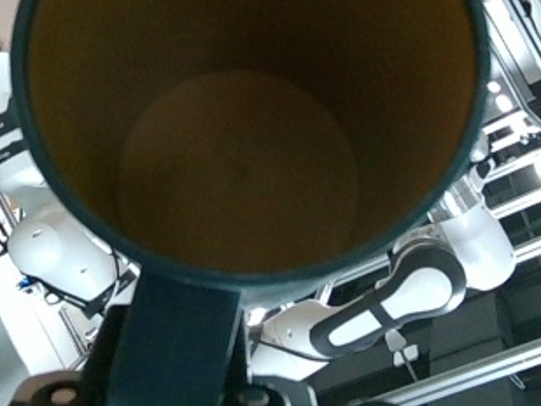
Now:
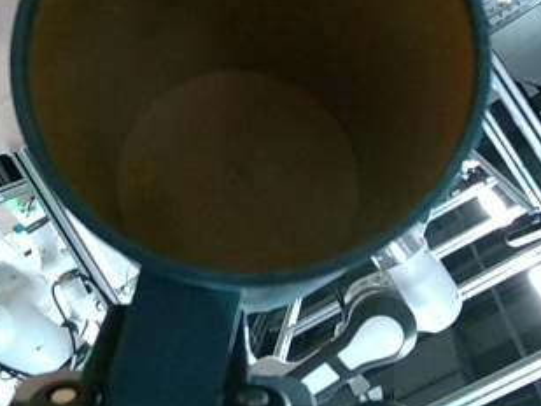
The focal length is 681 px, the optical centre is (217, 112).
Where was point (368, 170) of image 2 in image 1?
moved
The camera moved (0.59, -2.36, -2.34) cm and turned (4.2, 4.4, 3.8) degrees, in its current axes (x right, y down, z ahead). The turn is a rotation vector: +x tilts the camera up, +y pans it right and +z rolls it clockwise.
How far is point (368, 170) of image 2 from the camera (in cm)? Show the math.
Match in image 1: it moved, so can't triangulate
Depth ≈ 16.8 cm
